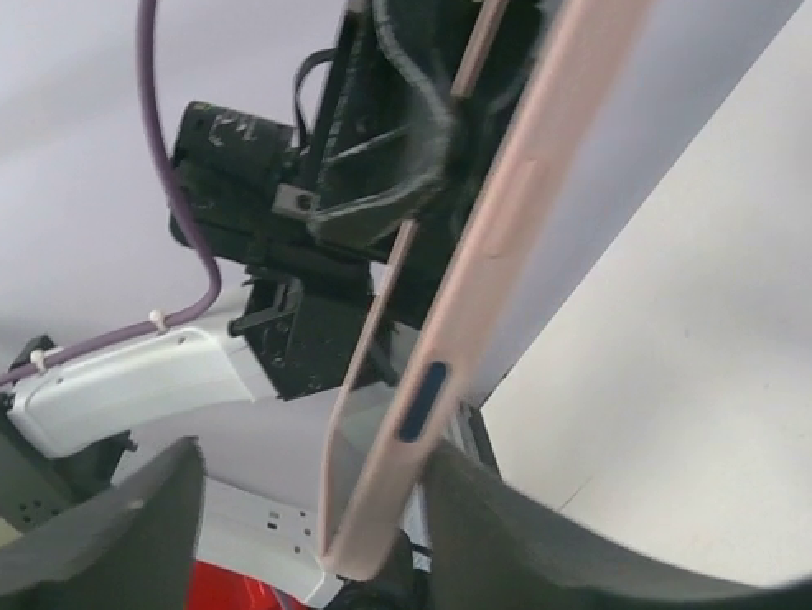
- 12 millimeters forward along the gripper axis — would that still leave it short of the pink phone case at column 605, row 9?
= Yes.
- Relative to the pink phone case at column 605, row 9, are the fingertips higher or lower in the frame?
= Lower.
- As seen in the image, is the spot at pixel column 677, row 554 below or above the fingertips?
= Below.
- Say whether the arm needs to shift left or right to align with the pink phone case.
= right
